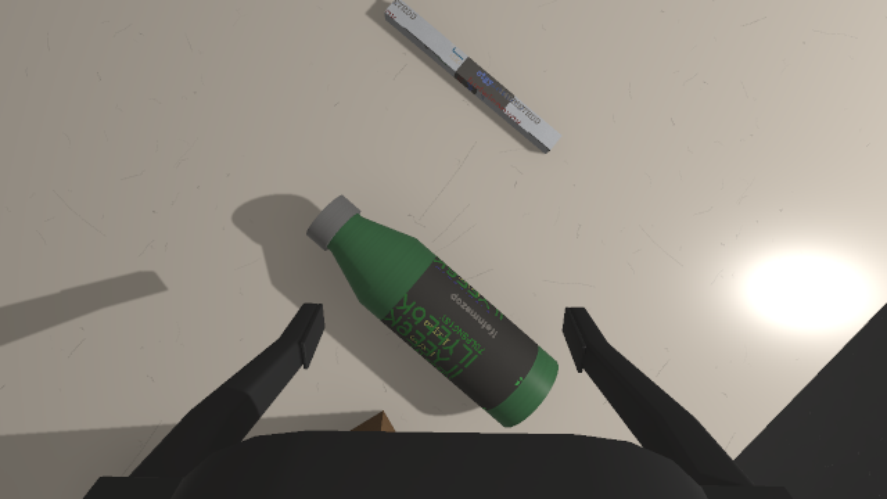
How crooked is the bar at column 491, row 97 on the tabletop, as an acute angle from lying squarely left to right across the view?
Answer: 39°
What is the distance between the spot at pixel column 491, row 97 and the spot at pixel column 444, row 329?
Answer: 5.7 inches
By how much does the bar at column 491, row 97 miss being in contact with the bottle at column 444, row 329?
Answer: 3.8 inches
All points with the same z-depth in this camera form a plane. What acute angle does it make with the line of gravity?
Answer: 85°
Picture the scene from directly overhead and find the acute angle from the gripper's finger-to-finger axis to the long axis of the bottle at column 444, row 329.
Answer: 40°
